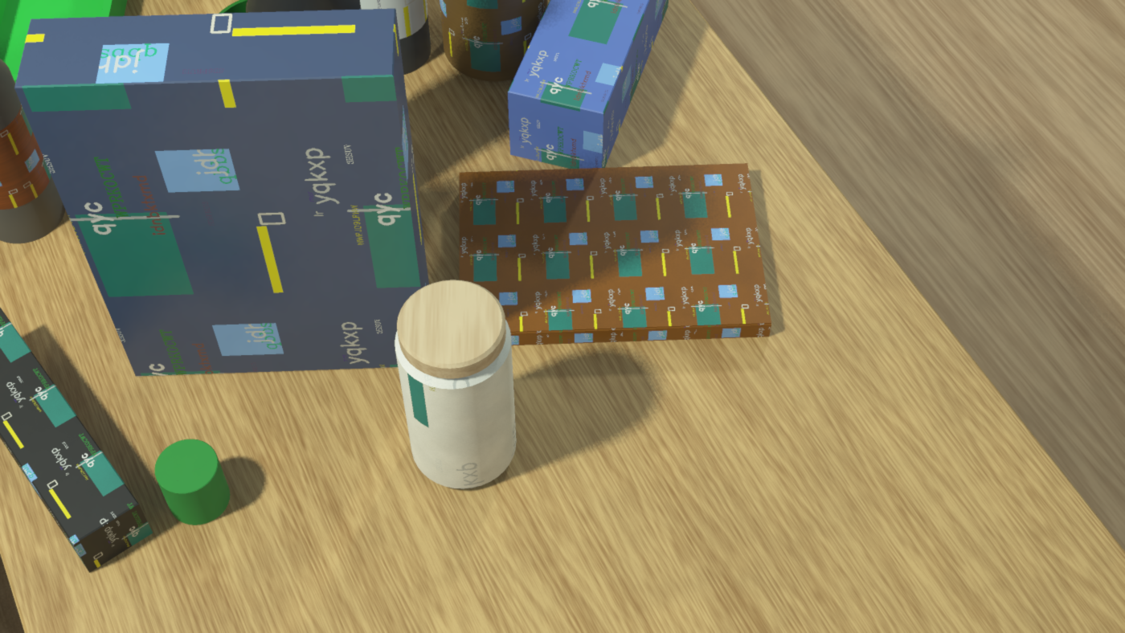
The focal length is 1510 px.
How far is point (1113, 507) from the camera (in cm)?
171.7
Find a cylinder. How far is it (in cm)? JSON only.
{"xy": [192, 481], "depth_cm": 95.9}
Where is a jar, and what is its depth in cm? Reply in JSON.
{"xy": [457, 383], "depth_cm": 89.9}
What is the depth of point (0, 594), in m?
1.66
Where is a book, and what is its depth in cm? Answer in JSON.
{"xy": [616, 252], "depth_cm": 110.1}
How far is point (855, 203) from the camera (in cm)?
197.9
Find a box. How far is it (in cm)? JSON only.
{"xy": [235, 182], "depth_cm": 89.4}
